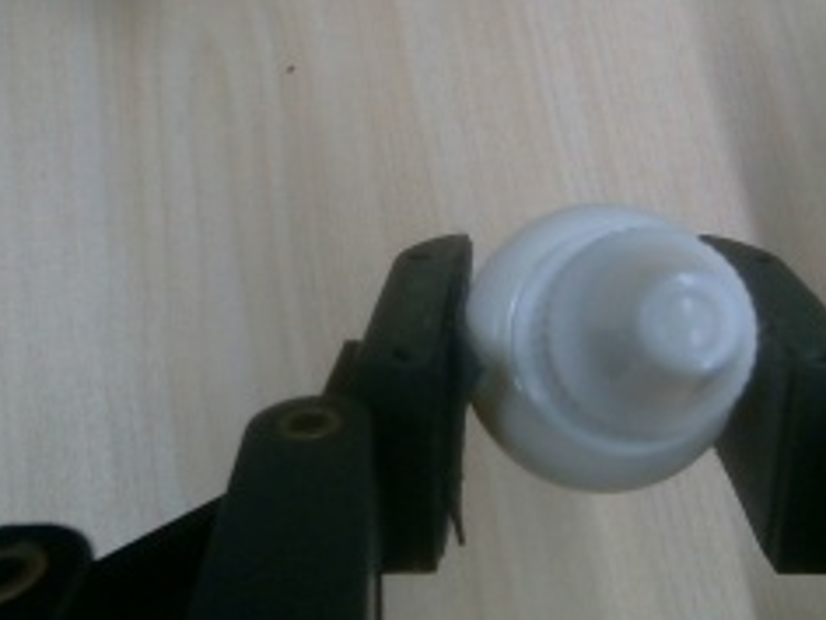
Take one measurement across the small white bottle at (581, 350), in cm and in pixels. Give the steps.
True span ≈ 3.0 cm
Endpoints: (474, 350), (754, 350)
Apparent span = 754 − 474 = 280 px
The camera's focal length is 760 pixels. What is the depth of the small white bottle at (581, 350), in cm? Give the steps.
Distance = focal length × true span ÷ apparent span = 760 × 3.0 ÷ 280 = 8.1 cm
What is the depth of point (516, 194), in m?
0.168
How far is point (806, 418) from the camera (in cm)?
7.4
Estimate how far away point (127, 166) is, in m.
0.166
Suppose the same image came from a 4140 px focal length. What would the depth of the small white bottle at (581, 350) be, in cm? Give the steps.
Distance = focal length × true span ÷ apparent span = 4140 × 3.0 ÷ 280 = 44.4 cm
